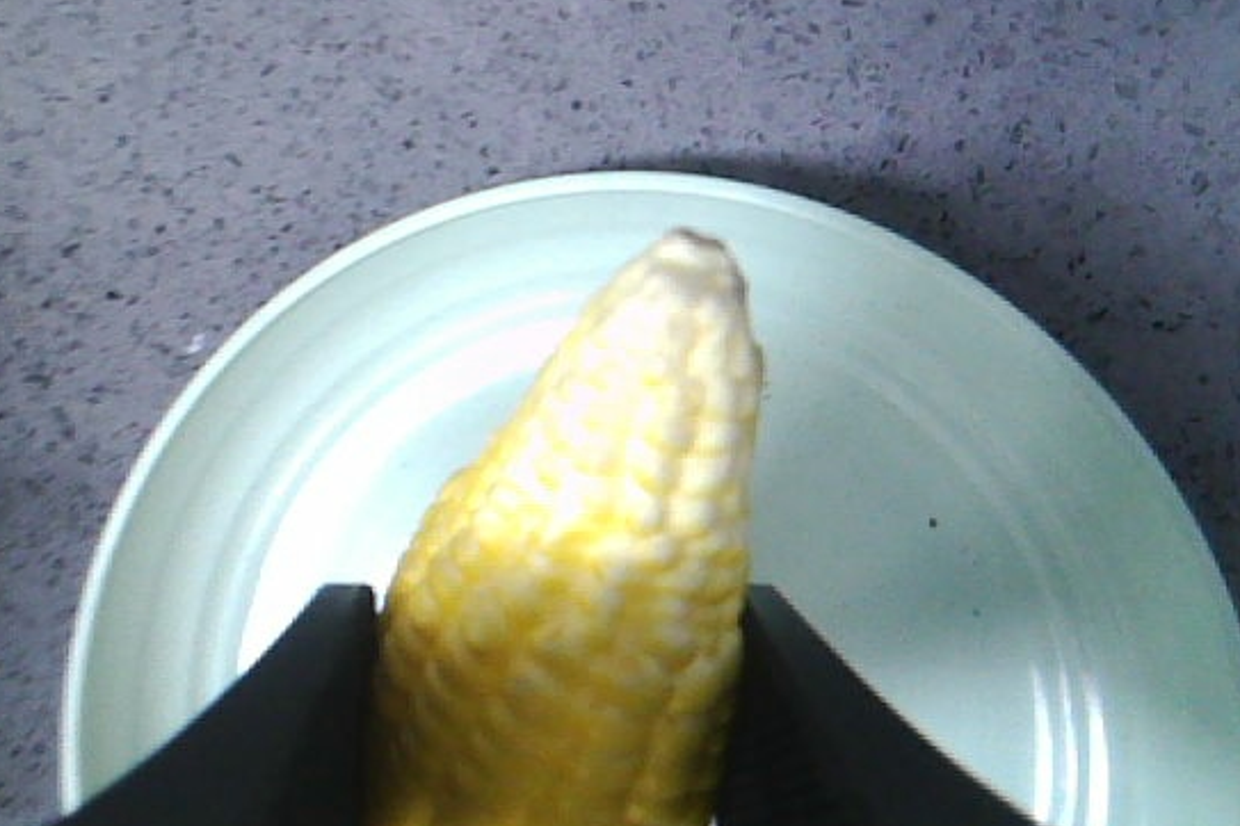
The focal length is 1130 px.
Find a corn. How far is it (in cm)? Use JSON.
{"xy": [560, 626], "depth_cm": 9.8}
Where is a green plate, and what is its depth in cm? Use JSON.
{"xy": [976, 525], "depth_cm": 18.4}
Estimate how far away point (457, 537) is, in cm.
10.5
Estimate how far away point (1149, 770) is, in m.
0.172
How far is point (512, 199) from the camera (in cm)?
19.3
